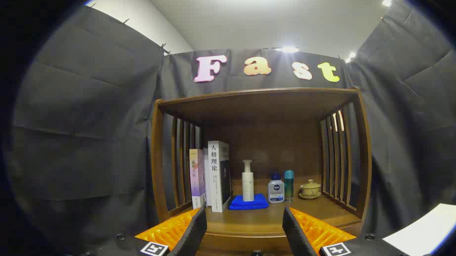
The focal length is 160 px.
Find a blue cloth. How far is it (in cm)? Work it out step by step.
Pixel: (259, 204)
Edge pixels: (230, 203), (266, 200)
Span in pixels = √((266 - 230)² + (203 - 200)²) = 36 px
Real span ≈ 12.3 cm
Distance = focal length · real span / span in pixels = 160 · 12.3 / 36 = 54.7 cm
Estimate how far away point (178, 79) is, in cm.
118.7
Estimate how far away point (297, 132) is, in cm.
68.2
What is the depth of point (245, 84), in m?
1.29
